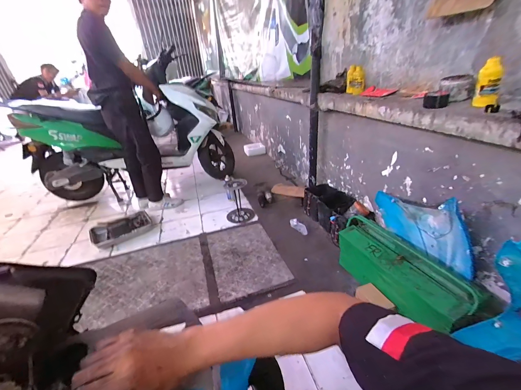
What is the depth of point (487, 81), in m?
0.799
